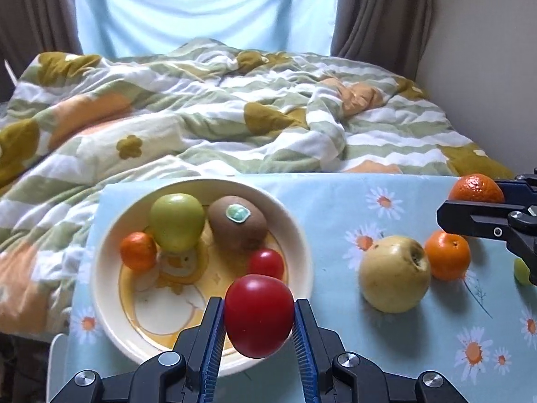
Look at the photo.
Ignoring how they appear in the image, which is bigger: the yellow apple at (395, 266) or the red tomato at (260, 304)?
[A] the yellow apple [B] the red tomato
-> [A]
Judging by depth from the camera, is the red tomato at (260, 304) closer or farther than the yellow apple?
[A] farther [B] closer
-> [B]
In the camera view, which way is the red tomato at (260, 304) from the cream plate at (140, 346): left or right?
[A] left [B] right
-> [B]
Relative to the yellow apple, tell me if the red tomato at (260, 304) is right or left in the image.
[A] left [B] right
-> [A]
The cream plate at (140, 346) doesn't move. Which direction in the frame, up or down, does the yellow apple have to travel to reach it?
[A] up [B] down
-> [B]
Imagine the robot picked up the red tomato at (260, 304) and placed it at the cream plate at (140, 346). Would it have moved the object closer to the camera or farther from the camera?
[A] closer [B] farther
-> [B]
